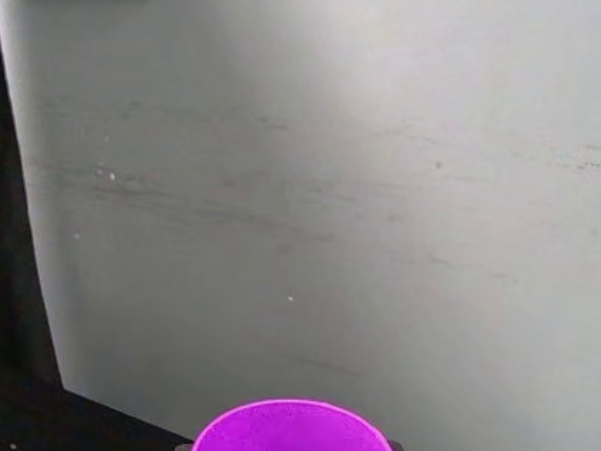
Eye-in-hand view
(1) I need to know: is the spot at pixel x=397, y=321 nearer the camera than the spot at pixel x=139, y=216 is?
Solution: yes
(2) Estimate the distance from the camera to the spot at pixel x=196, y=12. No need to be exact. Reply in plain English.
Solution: 759 mm.
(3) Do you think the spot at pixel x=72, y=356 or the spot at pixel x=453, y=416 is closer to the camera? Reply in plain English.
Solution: The spot at pixel x=453, y=416 is closer.
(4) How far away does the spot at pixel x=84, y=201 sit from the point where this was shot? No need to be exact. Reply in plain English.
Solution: The camera is 914 mm from the spot at pixel x=84, y=201.
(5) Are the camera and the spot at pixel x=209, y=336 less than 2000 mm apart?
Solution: yes
